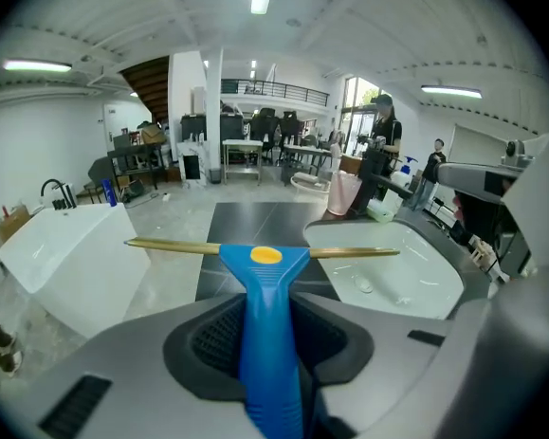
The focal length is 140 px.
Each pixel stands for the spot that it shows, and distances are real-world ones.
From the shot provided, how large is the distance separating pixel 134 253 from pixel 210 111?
9.185 feet

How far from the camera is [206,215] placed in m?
1.890

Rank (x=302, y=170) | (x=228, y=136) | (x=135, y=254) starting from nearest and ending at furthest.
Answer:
(x=135, y=254) < (x=228, y=136) < (x=302, y=170)

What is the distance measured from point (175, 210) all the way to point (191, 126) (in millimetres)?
2061

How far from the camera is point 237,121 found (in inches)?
110.17

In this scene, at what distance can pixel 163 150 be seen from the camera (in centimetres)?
262.9

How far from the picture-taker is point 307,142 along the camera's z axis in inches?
128.56

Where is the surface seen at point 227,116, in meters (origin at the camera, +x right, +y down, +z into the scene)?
(-1.005, -2.270, 2.660)

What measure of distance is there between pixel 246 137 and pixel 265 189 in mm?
1212

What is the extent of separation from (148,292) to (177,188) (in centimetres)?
233.4

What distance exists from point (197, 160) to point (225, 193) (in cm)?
83.6

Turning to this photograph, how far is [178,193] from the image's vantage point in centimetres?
236.1

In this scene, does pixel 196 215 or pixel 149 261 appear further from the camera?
pixel 196 215

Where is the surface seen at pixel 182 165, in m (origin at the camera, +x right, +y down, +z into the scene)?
(-1.719, -1.037, 2.326)

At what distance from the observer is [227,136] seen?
9.547 ft

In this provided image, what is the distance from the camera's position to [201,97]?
10.078 ft

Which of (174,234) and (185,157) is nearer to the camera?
(174,234)

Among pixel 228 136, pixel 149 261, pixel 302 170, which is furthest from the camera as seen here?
pixel 302 170

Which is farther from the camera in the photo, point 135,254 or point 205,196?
point 205,196

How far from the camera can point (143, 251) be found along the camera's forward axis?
1.025m

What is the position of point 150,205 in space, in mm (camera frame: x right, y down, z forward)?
(-2085, -256, 1940)

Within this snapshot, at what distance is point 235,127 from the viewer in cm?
286.0

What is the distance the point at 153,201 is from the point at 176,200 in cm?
47.2
